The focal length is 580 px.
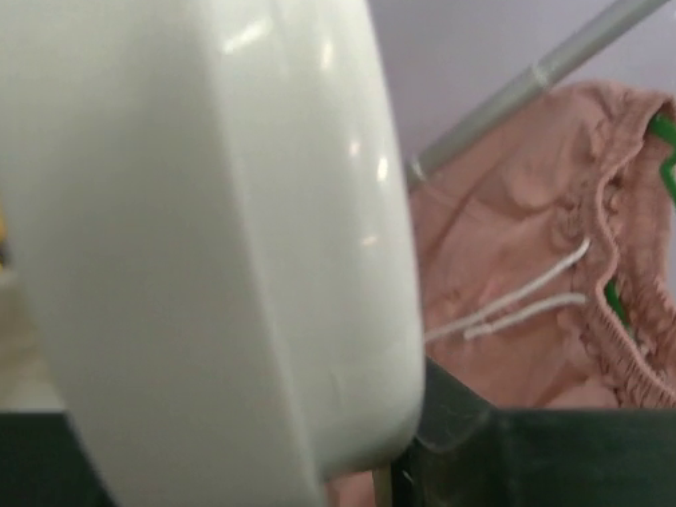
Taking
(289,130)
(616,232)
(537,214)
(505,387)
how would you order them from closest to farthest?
(289,130), (616,232), (505,387), (537,214)

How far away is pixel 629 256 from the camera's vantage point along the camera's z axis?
366 mm

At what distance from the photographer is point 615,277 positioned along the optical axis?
369 millimetres

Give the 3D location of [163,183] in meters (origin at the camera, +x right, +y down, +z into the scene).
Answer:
(-0.015, -0.006, 0.048)

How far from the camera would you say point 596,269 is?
1.179 feet

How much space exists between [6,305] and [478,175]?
0.370 metres

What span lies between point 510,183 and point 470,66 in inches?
7.05

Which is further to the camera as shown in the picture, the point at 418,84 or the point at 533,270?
the point at 418,84

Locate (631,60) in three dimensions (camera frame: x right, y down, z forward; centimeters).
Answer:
(25.9, -17.0, 50.2)

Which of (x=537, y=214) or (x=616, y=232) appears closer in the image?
(x=616, y=232)

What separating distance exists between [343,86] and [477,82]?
572mm

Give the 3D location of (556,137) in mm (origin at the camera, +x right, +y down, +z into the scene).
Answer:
(170, -90, 445)

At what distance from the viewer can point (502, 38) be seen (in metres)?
0.562

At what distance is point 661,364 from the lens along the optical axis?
32.4cm

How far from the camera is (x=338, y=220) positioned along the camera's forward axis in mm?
62

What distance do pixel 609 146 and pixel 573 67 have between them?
0.064 metres

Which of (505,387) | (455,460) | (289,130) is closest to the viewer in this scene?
(455,460)

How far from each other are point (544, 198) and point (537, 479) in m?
0.439

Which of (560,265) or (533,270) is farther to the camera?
(533,270)

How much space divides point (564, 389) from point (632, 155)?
6.51 inches

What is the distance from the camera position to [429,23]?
586mm

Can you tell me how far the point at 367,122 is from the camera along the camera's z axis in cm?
6.3

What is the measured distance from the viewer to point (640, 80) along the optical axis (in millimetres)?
504
